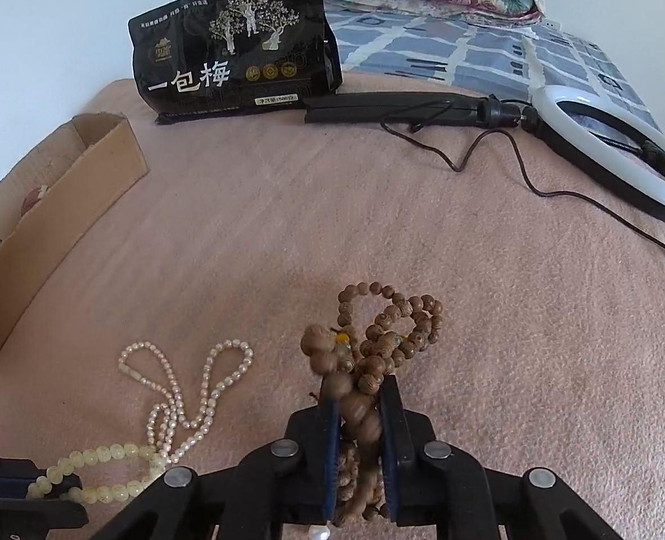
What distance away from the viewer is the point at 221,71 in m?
0.314

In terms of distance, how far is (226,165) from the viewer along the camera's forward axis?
0.283m

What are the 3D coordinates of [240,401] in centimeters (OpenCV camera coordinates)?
(-4.6, 6.3, 15.5)

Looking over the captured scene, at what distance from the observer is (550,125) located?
265 mm

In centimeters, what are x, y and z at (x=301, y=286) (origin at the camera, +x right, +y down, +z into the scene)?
(-1.8, 0.9, 19.5)

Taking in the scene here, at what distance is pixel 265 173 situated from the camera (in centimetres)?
26.9

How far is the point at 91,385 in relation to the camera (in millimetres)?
165

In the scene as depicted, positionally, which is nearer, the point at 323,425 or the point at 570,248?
the point at 323,425

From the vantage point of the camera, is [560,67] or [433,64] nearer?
[433,64]

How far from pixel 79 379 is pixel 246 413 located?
4.79 inches

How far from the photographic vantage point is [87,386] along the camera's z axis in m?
0.164

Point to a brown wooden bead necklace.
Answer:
(383, 328)

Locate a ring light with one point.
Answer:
[631, 155]

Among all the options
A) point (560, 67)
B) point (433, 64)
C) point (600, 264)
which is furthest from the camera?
point (560, 67)

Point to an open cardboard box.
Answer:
[36,234]

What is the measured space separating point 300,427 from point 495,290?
14.3 cm

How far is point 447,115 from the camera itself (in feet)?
0.940

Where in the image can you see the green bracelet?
(91, 458)

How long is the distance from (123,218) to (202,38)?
20.9 centimetres

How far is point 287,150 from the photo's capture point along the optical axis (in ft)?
0.945

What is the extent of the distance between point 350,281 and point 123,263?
169mm

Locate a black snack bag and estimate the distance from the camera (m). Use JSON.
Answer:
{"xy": [238, 53], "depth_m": 0.299}
